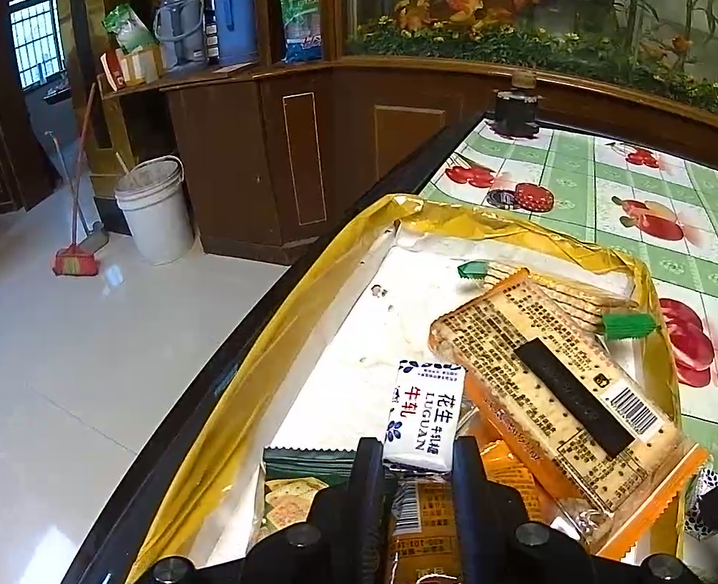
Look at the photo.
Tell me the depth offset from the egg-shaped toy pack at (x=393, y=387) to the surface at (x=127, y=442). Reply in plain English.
I don't see an egg-shaped toy pack.
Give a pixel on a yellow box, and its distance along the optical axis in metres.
(x=238, y=381), 0.181 meters
